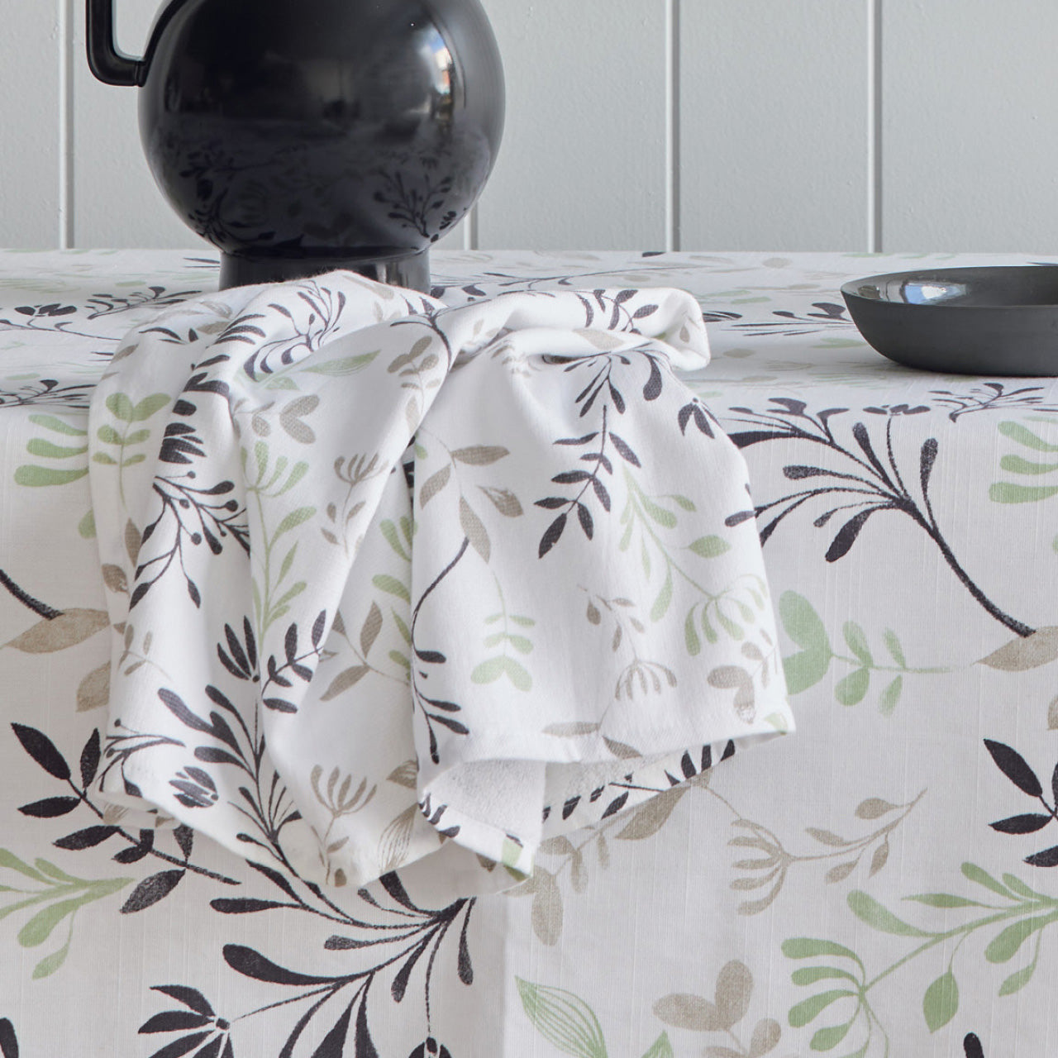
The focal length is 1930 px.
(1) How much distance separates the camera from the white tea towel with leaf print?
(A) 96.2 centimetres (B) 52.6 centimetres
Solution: A
